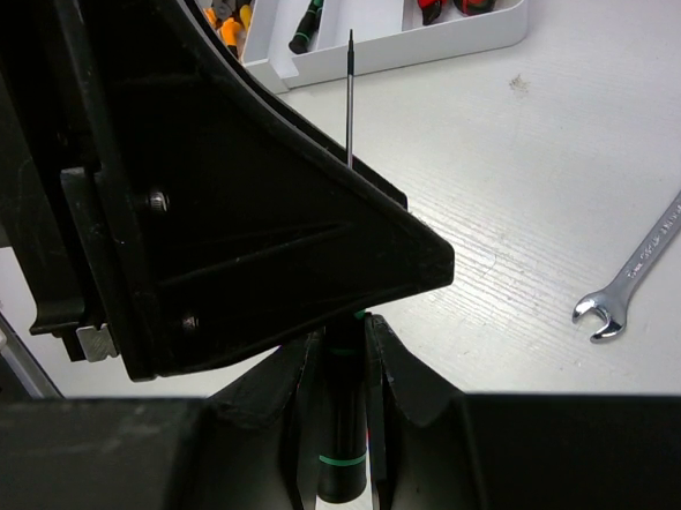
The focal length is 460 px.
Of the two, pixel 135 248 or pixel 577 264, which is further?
pixel 577 264

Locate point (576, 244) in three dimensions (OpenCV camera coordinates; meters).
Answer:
(0.156, -0.007, 0.298)

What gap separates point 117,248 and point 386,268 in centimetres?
6.3

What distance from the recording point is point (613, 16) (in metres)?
0.354

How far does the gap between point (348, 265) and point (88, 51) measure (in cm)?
6.9

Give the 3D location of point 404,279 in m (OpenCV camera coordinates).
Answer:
(0.017, 0.007, 0.121)

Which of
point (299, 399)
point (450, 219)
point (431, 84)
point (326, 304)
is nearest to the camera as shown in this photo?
point (299, 399)

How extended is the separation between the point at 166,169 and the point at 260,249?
0.026 meters

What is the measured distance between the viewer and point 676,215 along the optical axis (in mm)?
281

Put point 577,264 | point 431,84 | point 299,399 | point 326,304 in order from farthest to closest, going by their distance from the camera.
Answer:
point 431,84
point 577,264
point 326,304
point 299,399

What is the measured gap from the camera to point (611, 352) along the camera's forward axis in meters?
0.266

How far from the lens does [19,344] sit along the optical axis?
463 mm

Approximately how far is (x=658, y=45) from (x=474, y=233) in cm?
19.5

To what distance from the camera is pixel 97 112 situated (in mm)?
79

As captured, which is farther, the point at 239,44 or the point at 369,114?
the point at 239,44

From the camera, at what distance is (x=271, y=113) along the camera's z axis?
0.298 feet

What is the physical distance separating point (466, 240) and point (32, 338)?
0.436 metres

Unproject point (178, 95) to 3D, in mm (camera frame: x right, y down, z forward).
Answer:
(-30, -29, 83)

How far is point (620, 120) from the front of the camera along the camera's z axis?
12.57 inches

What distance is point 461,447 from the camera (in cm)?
3.4

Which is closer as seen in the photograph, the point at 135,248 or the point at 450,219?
the point at 135,248

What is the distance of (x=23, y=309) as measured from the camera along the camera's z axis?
48.1 cm

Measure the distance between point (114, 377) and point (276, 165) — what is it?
0.378 m
